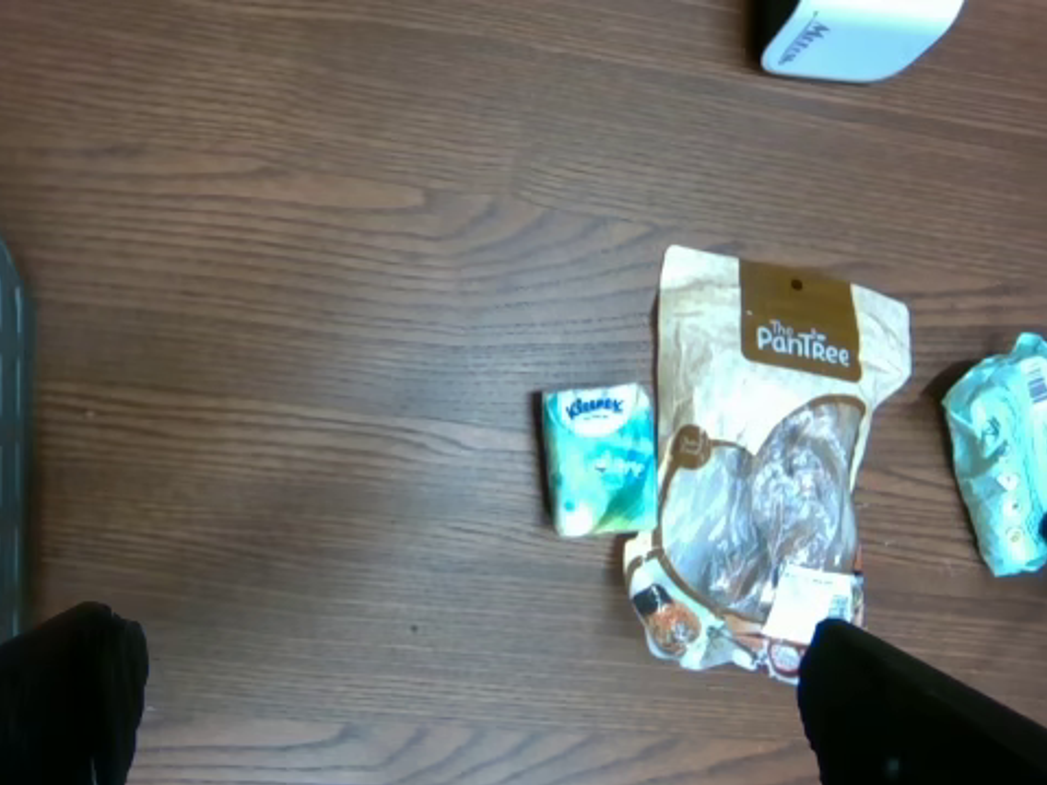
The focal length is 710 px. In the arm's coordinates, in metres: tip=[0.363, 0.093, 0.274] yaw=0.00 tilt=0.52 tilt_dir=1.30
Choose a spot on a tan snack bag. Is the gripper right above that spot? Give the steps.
Tan snack bag: pixel (783, 342)
Spot straight below the gripper: (380, 482)
Offset right in the picture ≈ 0.214 m
Offset up in the picture ≈ 0.079 m
Picture right, in the arm's axes = (cos(yaw), sin(yaw)) = (cos(0.00), sin(0.00)) = (1.000, 0.000)
Picture up, in the arm's axes = (-sin(yaw), cos(yaw)) = (0.000, 1.000)
Move = offset right × picture right + offset up × picture up = 0.214 × (1.000, 0.000) + 0.079 × (0.000, 1.000) = (0.214, 0.079) m
Goal = tip + move = (0.363, 0.093) + (0.214, 0.079) = (0.577, 0.172) m
Distance to move = √(0.214² + 0.079²) = 0.228 m
Lined up (within 0.02 m)? 0.228 ≥ 0.02, so no
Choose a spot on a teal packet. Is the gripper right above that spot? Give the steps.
Teal packet: pixel (1026, 473)
Spot straight below the gripper: (380, 482)
Offset right in the picture ≈ 0.362 m
Offset up in the picture ≈ 0.009 m
Picture right, in the arm's axes = (cos(yaw), sin(yaw)) = (cos(0.00), sin(0.00)) = (1.000, 0.000)
Picture up, in the arm's axes = (-sin(yaw), cos(yaw)) = (0.000, 1.000)
Move = offset right × picture right + offset up × picture up = 0.362 × (1.000, 0.000) + 0.009 × (0.000, 1.000) = (0.362, 0.009) m
Goal = tip + move = (0.363, 0.093) + (0.362, 0.009) = (0.725, 0.102) m
Distance to move = √(0.362² + 0.009²) = 0.362 m
Lined up (within 0.02 m)? 0.362 ≥ 0.02, so no
